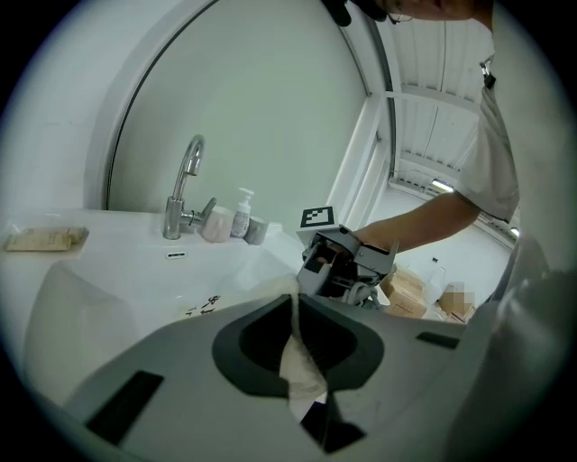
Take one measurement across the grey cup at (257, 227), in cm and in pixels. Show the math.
Physical span ≈ 10.1 cm
Edge pixels: (252, 244), (260, 218)
Apparent span = sqrt((260 - 252)^2 + (244 - 218)^2) = 27 px
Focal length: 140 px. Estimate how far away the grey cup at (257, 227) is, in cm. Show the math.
Depth = focal length * physical span / apparent span = 140 * 10.1 / 27 = 52.4 cm
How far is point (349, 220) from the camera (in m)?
2.297
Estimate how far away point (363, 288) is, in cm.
15.8
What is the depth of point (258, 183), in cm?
69.0
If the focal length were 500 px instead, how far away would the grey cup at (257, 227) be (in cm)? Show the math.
Depth = focal length * physical span / apparent span = 500 * 10.1 / 27 = 187.0 cm
